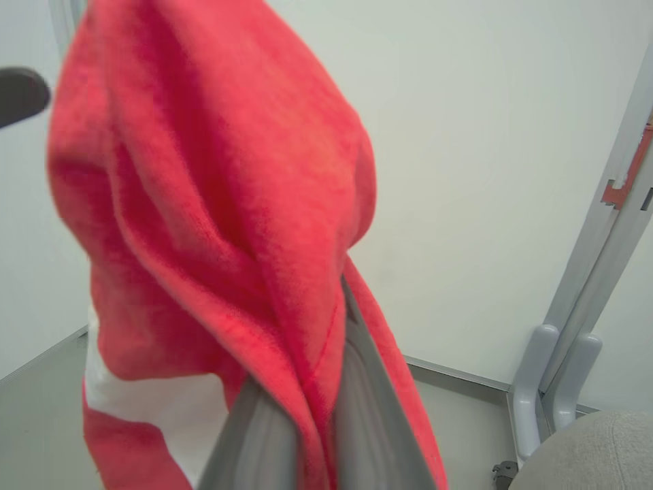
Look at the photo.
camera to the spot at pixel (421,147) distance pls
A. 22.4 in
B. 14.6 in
A. 22.4 in
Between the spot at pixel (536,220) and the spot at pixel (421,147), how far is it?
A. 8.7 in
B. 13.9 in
A. 8.7 in
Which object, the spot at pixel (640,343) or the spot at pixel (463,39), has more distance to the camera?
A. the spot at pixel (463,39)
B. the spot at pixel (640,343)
B. the spot at pixel (640,343)
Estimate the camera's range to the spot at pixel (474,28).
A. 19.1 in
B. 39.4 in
A. 19.1 in
